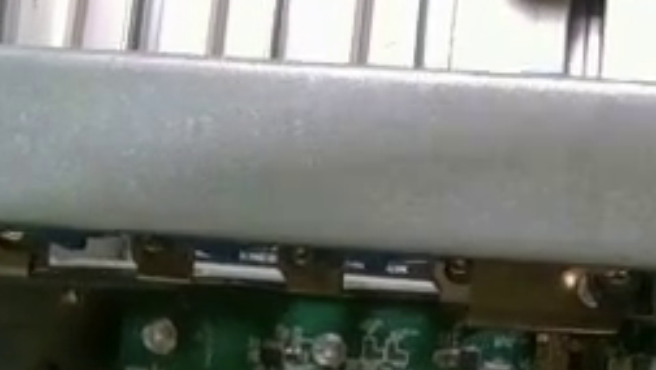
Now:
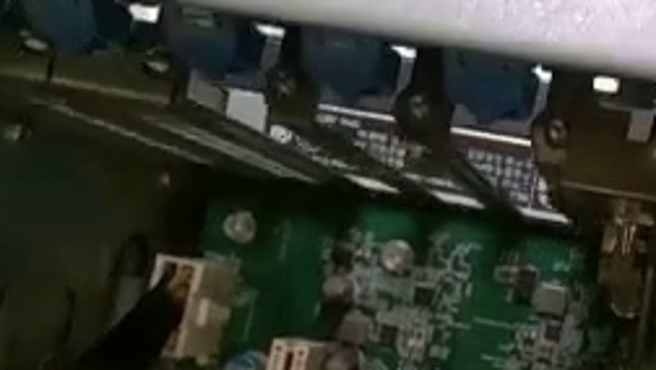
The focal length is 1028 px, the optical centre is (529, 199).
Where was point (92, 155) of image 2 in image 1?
out of view
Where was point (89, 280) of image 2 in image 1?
out of view
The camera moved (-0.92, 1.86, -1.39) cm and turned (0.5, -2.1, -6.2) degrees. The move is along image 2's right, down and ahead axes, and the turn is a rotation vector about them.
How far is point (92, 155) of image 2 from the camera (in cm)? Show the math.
Match in image 1: out of view, so can't triangulate
Estimated depth ≈ 22.1 cm
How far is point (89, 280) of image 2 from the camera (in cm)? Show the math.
Match in image 1: out of view, so can't triangulate
Estimated depth ≈ 23.0 cm
